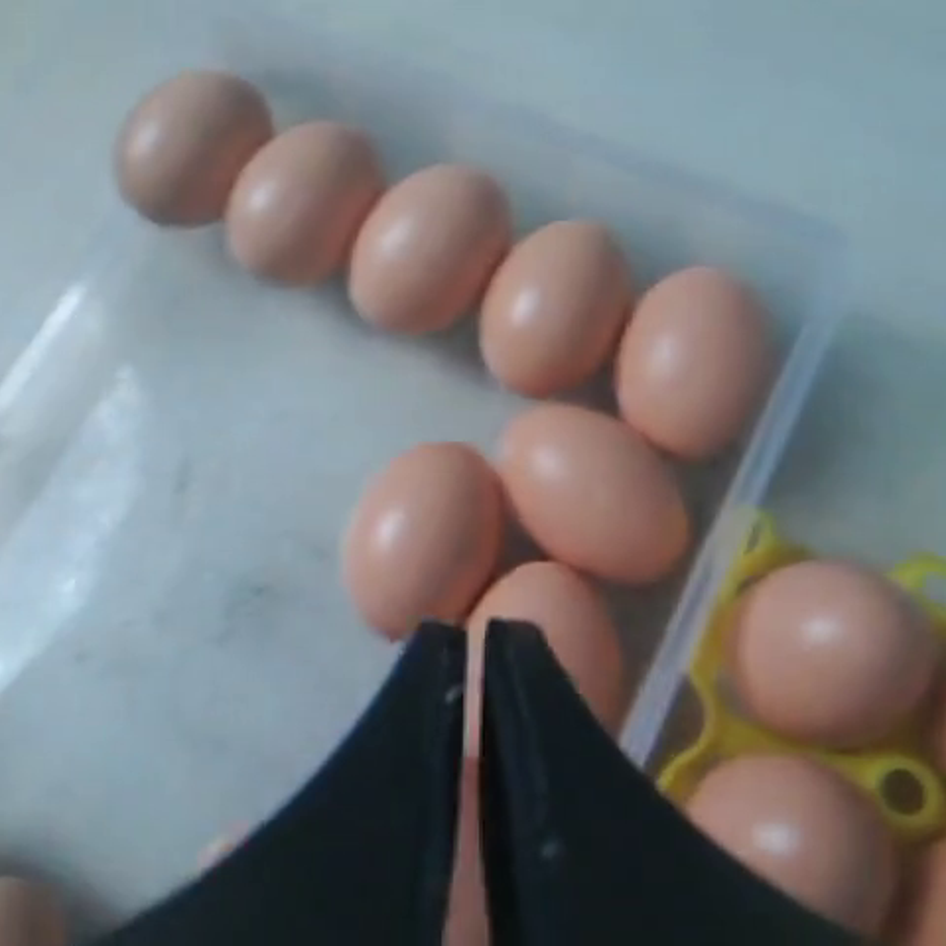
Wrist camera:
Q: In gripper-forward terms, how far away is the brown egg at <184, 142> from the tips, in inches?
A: around 8.2 inches
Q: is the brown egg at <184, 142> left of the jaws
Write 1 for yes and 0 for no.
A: 1
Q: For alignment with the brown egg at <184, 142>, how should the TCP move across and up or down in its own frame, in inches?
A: 3.4 inches left, then 2.0 inches up
